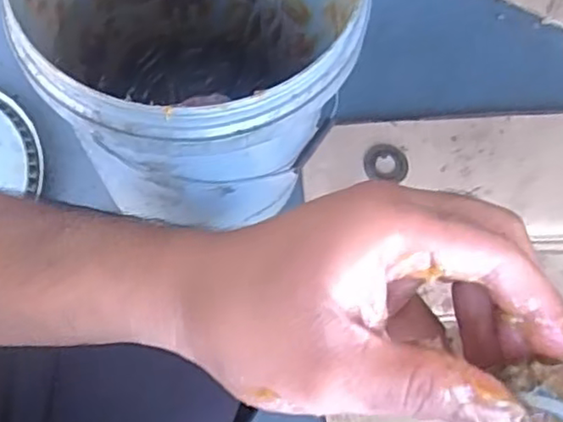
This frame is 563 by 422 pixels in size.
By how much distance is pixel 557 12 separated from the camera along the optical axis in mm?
1040

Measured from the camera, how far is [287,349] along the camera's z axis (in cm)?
21.4

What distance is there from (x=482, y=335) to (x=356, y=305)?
6.0 cm

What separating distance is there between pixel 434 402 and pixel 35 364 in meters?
0.298

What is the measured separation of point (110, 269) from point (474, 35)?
2.896 ft

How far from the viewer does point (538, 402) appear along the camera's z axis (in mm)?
214

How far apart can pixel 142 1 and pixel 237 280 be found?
636 millimetres

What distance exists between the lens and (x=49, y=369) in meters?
0.433

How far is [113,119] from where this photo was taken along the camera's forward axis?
0.487 meters

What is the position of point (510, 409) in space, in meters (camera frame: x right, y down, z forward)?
(0.071, 0.062, 0.214)

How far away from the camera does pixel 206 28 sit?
33.03 inches

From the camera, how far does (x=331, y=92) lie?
53.9 centimetres

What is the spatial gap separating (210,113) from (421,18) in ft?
2.077

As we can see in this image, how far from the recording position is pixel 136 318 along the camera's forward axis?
0.240 meters

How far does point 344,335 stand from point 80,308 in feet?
0.344

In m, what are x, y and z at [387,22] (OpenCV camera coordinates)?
(0.163, -0.295, 1.007)

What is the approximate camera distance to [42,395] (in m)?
0.432

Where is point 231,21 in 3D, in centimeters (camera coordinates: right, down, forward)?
(-6.6, -24.5, 82.0)
